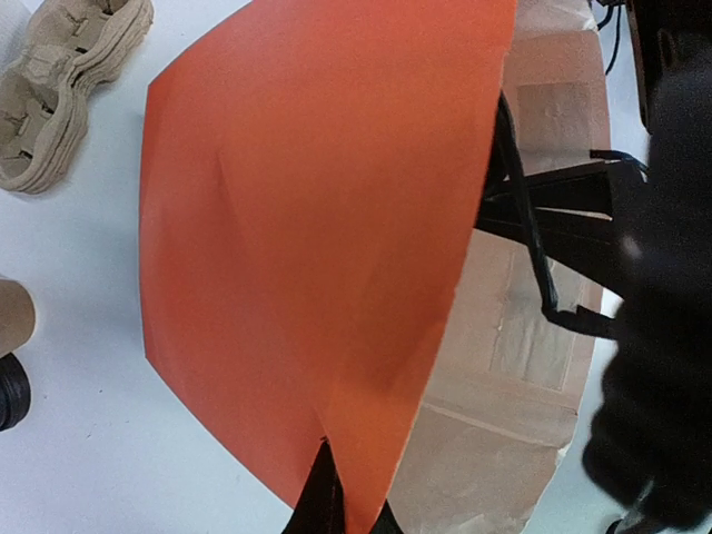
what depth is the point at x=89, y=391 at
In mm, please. about 299 millimetres
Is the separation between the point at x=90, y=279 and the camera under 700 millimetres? yes
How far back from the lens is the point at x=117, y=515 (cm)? about 30.1 centimetres
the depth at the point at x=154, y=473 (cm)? about 31.1 centimetres
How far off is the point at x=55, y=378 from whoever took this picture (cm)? about 29.1 centimetres
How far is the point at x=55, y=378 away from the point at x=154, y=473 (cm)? about 14.0 centimetres
